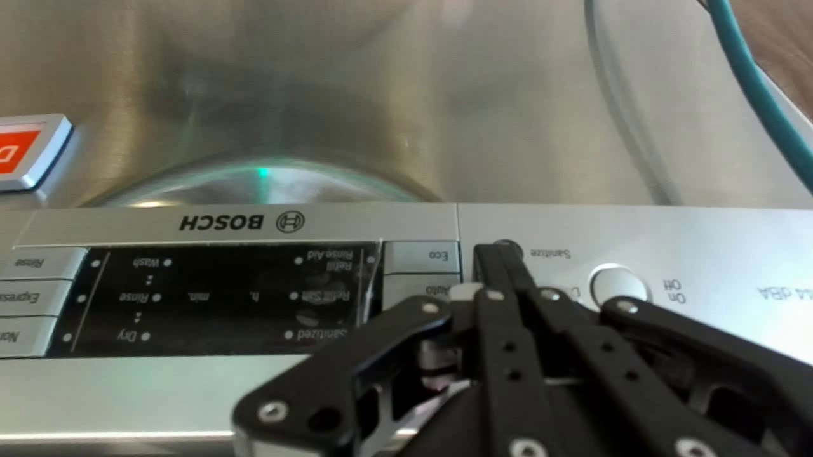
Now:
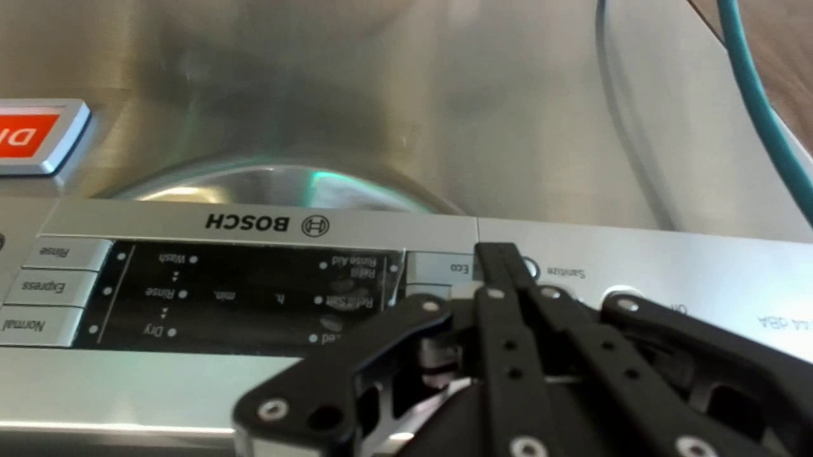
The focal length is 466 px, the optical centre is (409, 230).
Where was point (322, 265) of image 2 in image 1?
[298, 261]
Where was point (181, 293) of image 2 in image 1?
[155, 297]
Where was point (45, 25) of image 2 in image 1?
[31, 47]
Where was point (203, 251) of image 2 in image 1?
[177, 254]
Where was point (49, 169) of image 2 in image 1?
[30, 183]
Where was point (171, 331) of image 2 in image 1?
[145, 335]
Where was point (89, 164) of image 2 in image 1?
[70, 177]
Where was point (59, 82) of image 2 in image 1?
[43, 100]
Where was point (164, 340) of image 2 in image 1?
[137, 345]
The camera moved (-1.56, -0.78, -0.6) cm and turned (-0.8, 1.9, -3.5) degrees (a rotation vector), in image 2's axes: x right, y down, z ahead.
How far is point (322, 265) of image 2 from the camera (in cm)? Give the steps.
In image 1: (298, 261)
Lens distortion: small
Corrected for the turn = (298, 261) rotated by (0.8, -1.9, 3.5) degrees = (280, 247)
Shift in x = 280 - 322 = -42 px
Pixels from centre = 280 - 409 = -129 px
Depth = (focal length × move right - pixels from centre × move ahead) / shift = (466 × (-1.56) - (-129) × (-0.6)) / (-42) = (-726.96 - 77.4) / (-42) = -804.36 / (-42) = 19.2 cm
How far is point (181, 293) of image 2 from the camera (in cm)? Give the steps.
In image 1: (155, 297)
Lens distortion: small
Corrected for the turn = (155, 297) rotated by (0.8, -1.9, 3.5) degrees = (132, 275)
Shift in x = 132 - 181 = -49 px
Pixels from centre = 132 - 409 = -277 px
Depth = (focal length × move right - pixels from centre × move ahead) / shift = (466 × (-1.56) - (-277) × (-0.6)) / (-49) = (-726.96 - 166.2) / (-49) = -893.16 / (-49) = 18.2 cm
